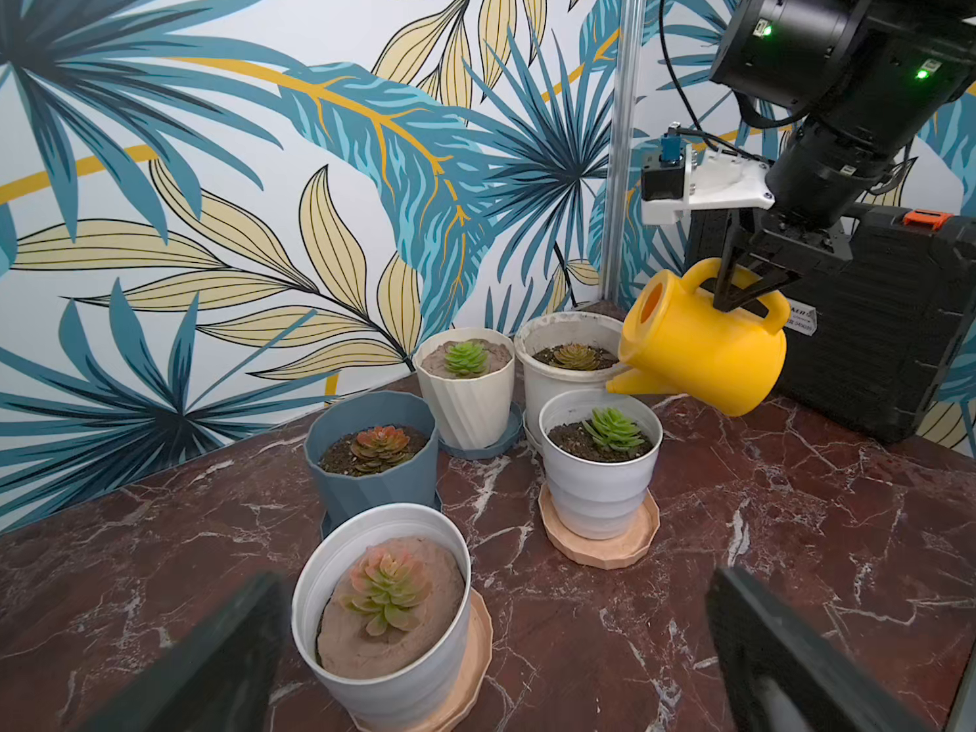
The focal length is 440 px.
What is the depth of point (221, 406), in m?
0.649
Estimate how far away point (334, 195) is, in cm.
65.5
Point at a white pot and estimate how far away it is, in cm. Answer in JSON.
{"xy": [601, 491], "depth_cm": 43.8}
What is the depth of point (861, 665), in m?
0.382
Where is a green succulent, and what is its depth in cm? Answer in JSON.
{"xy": [616, 430], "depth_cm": 48.2}
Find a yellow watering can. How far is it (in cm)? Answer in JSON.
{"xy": [706, 359], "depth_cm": 39.5}
